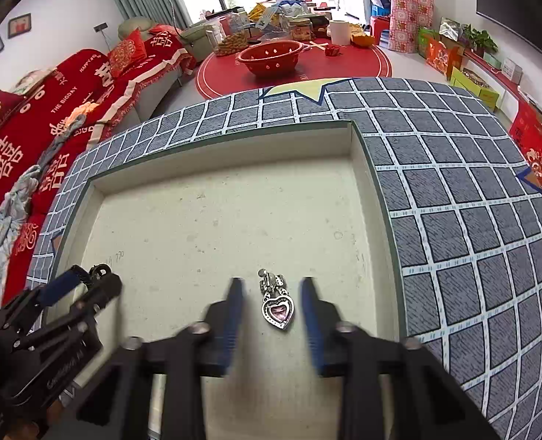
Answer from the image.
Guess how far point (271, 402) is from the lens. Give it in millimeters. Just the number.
97

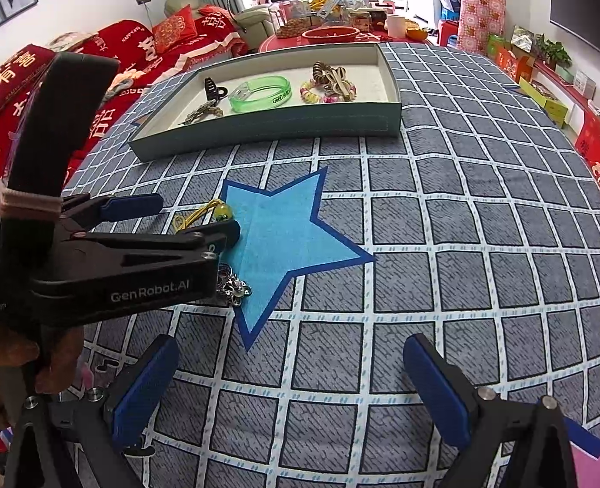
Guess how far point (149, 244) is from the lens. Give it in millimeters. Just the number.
116

